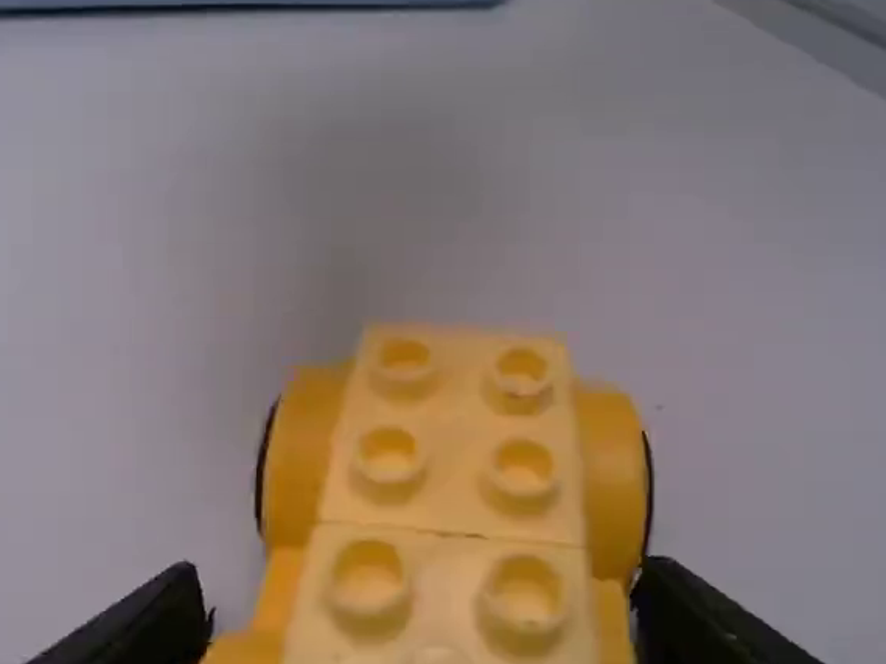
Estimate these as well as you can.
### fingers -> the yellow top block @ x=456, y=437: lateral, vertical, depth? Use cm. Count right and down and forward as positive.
+0.4, -3.1, -0.3

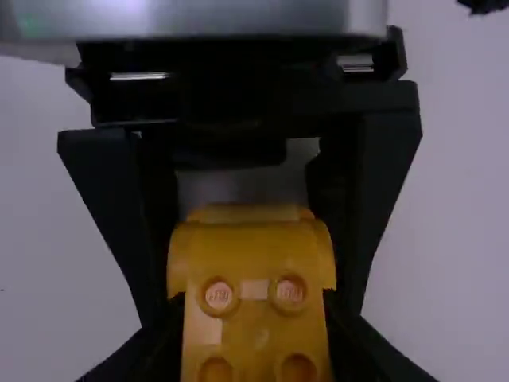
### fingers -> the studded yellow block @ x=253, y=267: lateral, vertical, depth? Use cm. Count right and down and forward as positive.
-0.1, -2.3, -0.9

